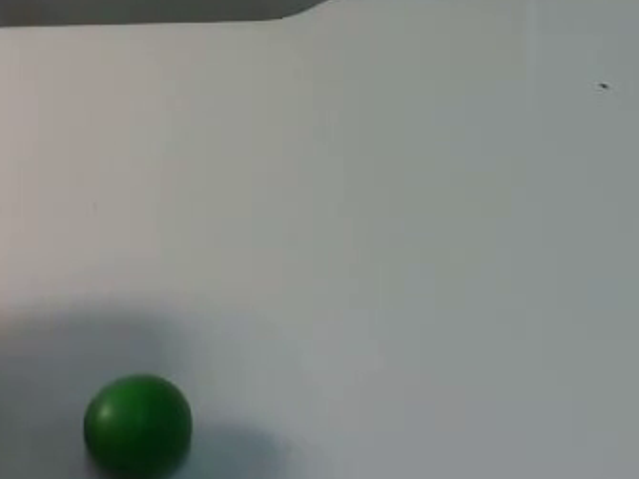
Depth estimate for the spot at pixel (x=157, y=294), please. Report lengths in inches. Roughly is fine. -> It's 23 in away.
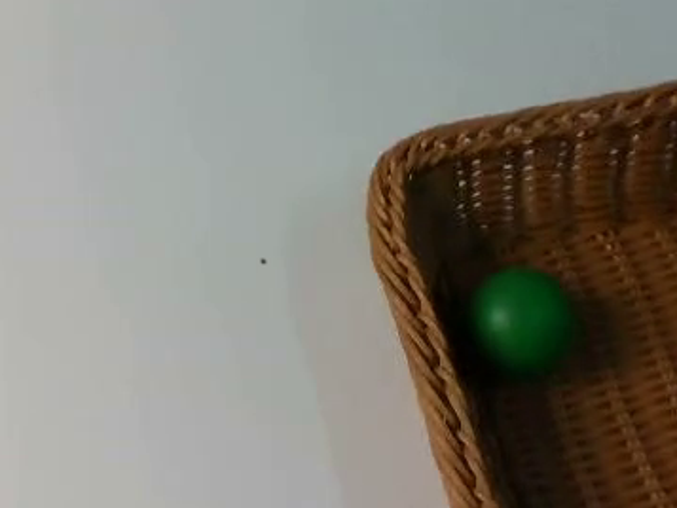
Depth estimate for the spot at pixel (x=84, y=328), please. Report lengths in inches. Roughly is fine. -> It's 19 in away.
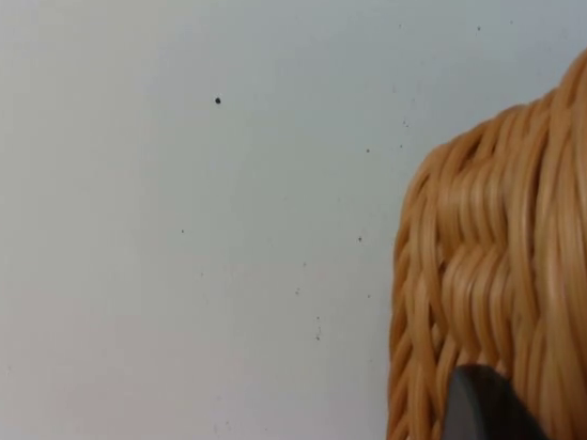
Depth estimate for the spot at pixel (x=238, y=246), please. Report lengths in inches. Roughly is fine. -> It's 10 in away.
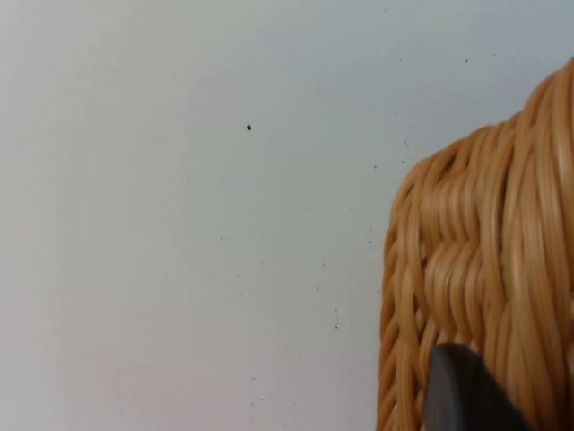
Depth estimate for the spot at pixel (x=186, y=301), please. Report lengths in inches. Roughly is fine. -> It's 9 in away.
